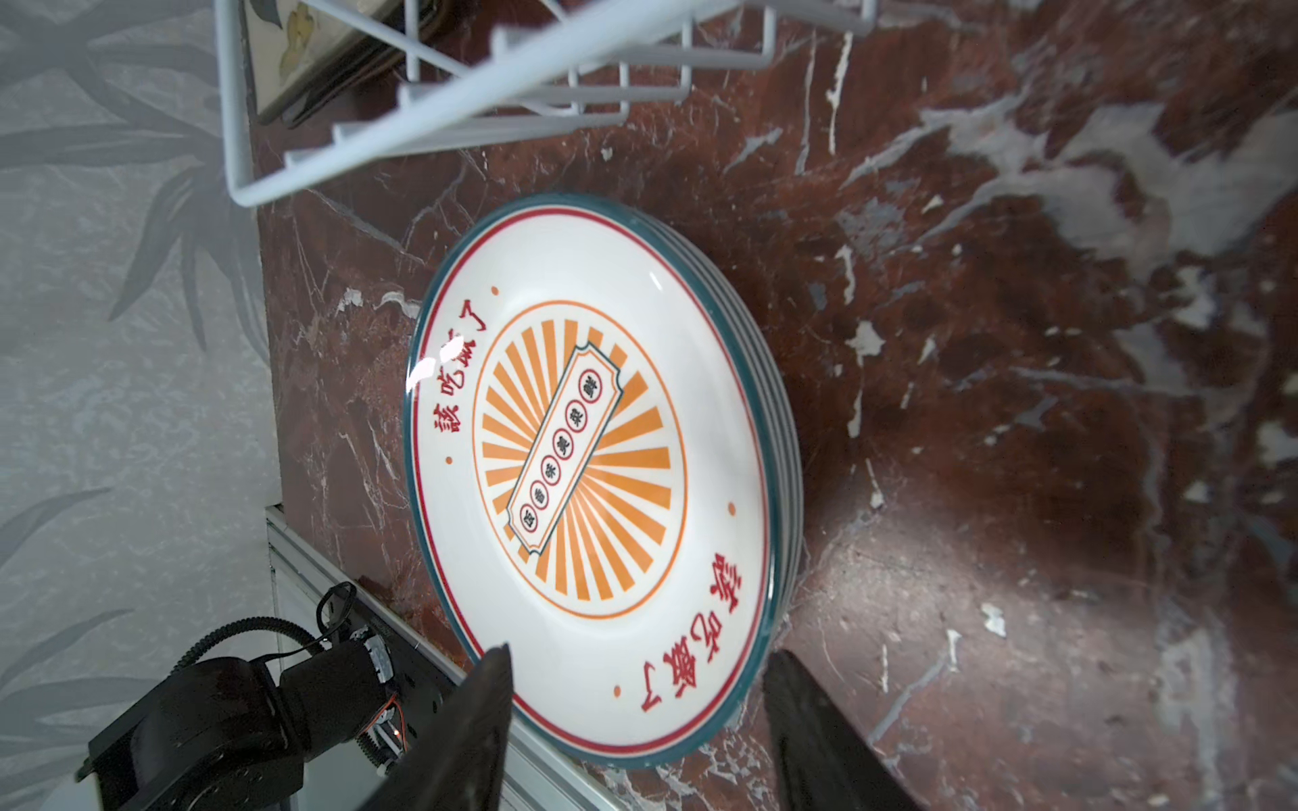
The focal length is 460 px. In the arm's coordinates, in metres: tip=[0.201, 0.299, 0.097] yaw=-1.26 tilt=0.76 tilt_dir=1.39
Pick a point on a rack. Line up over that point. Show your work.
Rack: at (629, 35)
Where the gripper would land: (745, 568)
Error right in the picture ≈ 0.019 m, ignoring height (the point only appears left of the landing spot because of the viewpoint)
Error up in the picture ≈ 0.095 m
Picture right, in the arm's axes = (cos(yaw), sin(yaw)) = (cos(-1.26), sin(-1.26)) = (0.306, -0.952)
Picture up, in the arm's axes = (-sin(yaw), cos(yaw)) = (0.952, 0.306)
Move = error right × picture right + error up × picture up = 0.019 × (0.306, -0.952) + 0.095 × (0.952, 0.306) = (0.096, 0.011) m
New position = tip + move = (0.201, 0.299) + (0.096, 0.011) = (0.297, 0.310) m
Length of the move = √(0.096² + 0.011²) = 0.097 m
Already lined up (within 0.02 m)? 0.097 ≥ 0.02, so no
